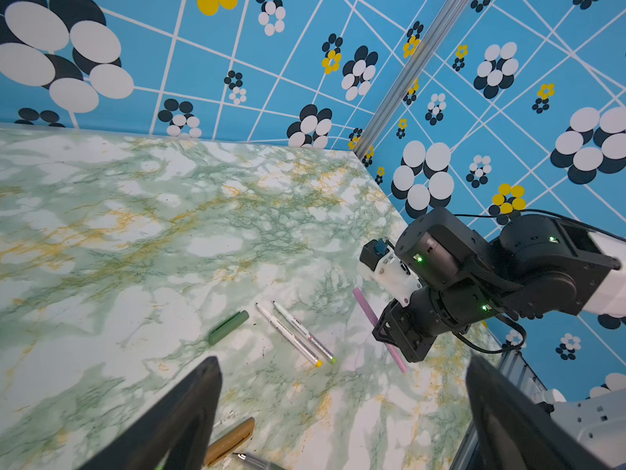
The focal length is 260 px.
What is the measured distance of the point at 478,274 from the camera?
0.239 meters

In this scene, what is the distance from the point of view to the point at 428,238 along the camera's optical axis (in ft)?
0.831

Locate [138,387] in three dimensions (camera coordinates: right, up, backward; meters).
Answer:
(-0.184, -0.150, -0.317)

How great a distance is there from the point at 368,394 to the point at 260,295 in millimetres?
222

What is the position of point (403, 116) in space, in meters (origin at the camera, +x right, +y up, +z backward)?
(0.295, 0.358, -0.802)

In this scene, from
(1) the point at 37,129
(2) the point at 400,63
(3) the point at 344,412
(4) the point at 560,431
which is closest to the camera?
(4) the point at 560,431

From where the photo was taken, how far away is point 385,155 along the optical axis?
867 mm

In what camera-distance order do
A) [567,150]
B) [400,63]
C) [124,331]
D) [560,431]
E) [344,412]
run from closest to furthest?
[560,431] < [124,331] < [344,412] < [567,150] < [400,63]

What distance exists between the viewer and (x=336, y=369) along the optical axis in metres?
0.421

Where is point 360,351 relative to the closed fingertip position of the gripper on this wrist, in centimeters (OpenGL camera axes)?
(7.4, -13.9, -35.9)

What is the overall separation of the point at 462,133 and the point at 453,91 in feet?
0.381

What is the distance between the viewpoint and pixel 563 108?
50.9 cm

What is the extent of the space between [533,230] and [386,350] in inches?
12.86

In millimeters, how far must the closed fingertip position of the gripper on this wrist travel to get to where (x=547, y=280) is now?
212

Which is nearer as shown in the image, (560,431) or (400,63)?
(560,431)

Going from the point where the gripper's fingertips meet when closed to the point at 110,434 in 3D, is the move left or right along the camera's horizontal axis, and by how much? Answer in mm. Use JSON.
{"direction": "left", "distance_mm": 202}

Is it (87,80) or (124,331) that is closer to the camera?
(124,331)

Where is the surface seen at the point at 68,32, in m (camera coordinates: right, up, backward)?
(-0.340, 0.266, -0.395)

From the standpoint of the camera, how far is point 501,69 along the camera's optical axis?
0.586m

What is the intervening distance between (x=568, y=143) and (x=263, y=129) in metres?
0.714

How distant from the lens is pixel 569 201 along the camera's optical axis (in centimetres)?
52.8

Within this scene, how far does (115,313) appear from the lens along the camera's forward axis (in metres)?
0.346

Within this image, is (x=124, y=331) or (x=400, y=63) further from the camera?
(x=400, y=63)

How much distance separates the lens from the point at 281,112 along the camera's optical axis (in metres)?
0.663

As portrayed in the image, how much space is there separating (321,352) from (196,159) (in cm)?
41.3

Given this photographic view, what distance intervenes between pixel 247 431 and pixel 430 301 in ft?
0.826

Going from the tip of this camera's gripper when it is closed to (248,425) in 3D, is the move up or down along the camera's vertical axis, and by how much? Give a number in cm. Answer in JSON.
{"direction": "down", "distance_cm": 15.8}
